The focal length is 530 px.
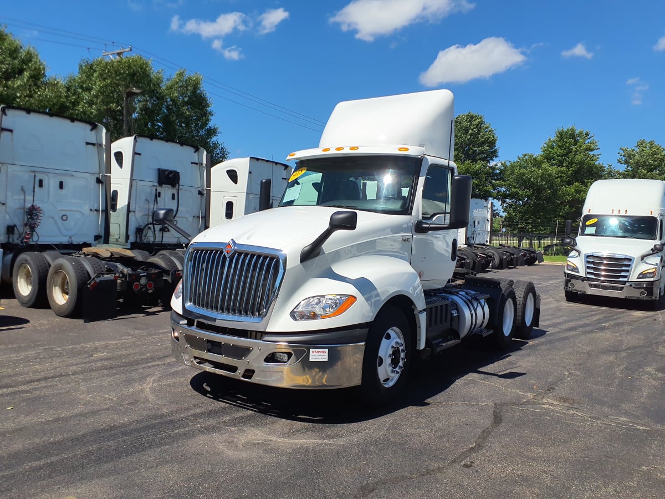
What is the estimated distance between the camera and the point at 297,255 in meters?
4.49

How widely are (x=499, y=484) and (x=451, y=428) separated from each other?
982 millimetres

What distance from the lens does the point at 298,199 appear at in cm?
622

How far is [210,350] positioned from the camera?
15.3 feet

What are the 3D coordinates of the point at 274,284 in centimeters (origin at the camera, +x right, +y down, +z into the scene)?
(-49, 30, 443)

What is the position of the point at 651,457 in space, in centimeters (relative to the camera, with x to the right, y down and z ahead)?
(252, 165, 416)

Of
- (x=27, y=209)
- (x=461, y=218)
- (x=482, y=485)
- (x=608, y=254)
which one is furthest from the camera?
(x=608, y=254)

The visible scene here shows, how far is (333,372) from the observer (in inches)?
174

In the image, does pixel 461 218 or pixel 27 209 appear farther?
pixel 27 209

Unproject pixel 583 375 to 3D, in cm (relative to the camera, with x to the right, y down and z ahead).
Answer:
(314, 157, 658)

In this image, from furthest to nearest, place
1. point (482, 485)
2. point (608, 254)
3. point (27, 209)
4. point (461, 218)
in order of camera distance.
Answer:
1. point (608, 254)
2. point (27, 209)
3. point (461, 218)
4. point (482, 485)

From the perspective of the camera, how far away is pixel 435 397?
5.43 m

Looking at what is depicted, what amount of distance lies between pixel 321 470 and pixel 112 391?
2.65m

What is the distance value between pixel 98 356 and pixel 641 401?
6300 mm

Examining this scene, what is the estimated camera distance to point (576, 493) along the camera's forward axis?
139 inches

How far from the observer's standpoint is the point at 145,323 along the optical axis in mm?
8867

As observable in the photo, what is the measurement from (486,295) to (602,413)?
8.60 feet

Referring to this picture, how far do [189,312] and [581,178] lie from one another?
3807 centimetres

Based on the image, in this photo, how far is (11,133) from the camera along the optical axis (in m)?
9.91

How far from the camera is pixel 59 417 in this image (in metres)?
4.55

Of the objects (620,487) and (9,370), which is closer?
(620,487)

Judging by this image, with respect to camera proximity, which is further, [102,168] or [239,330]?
[102,168]

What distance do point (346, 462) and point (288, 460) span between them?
423 mm
